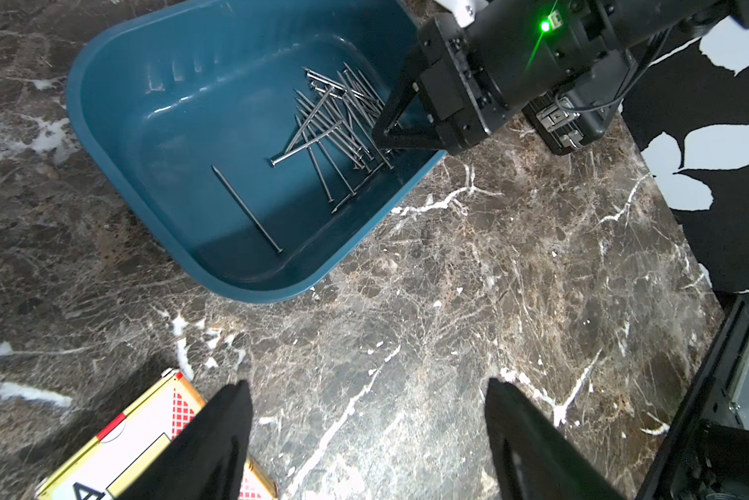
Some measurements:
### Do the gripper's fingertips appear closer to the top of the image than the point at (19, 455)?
Yes.

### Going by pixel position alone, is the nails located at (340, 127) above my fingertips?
Yes.

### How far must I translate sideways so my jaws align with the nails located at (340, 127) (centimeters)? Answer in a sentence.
The side offset from the fingertips to the nails located at (340, 127) works out to 2.6 centimeters to the left.

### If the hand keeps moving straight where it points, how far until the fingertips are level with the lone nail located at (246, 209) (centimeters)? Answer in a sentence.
In the pointing direction, the distance still to close between the jaws and the lone nail located at (246, 209) is 14.8 centimeters.

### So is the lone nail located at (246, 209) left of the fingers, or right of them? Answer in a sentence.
To line up with the lone nail located at (246, 209), the gripper must shift left.

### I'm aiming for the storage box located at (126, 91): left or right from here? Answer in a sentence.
To reach the storage box located at (126, 91), the hand has to go left.

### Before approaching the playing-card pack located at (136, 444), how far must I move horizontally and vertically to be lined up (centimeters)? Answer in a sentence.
Aligning the claw with the playing-card pack located at (136, 444) in the end effector's frame takes 11.7 centimeters to the left and 8.5 centimeters down.

